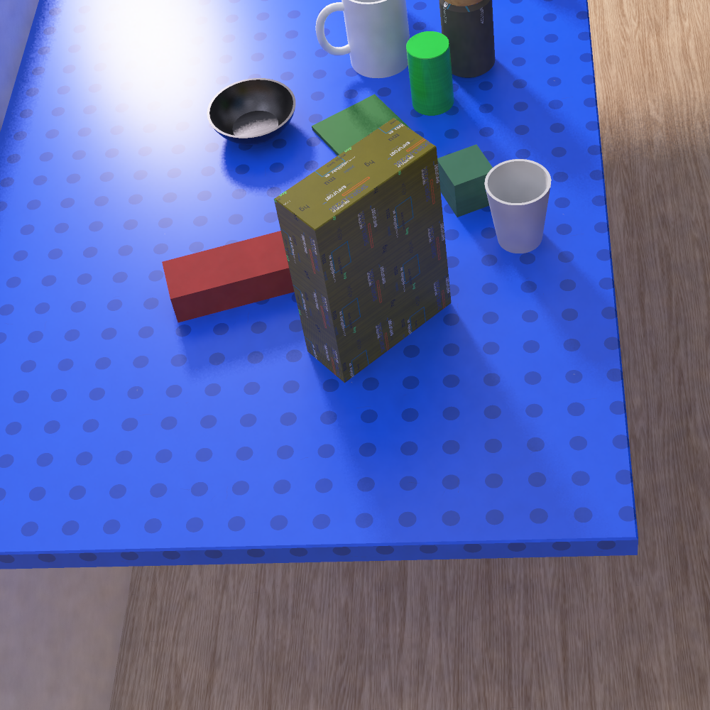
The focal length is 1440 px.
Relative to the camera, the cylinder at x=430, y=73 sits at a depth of 1.6m.
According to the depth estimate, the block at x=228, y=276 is 1.5m from the camera.
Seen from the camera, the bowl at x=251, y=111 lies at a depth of 1.7m.
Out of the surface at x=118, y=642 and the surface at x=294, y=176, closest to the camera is the surface at x=294, y=176.
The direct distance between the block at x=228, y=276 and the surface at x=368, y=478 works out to 0.3m.
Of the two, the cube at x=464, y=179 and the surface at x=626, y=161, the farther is the surface at x=626, y=161.
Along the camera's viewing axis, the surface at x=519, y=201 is 1.5m out.
